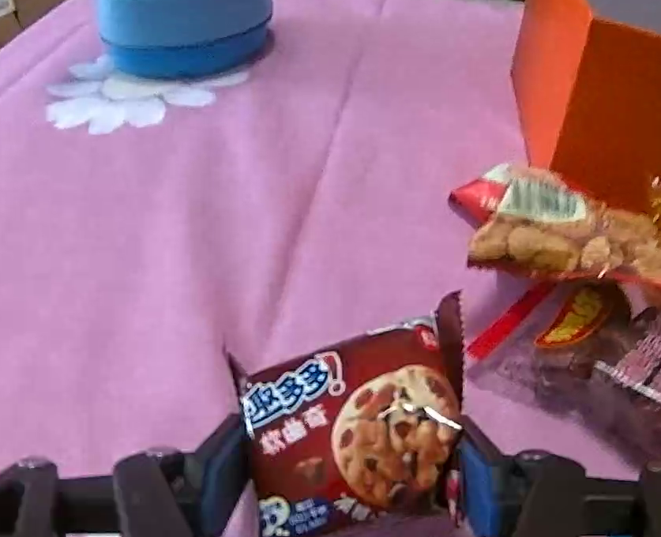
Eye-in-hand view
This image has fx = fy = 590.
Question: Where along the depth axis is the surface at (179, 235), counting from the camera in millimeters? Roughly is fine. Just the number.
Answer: 261

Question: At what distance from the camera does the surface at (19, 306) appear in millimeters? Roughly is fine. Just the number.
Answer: 228

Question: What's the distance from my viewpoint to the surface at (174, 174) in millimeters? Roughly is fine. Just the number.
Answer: 294

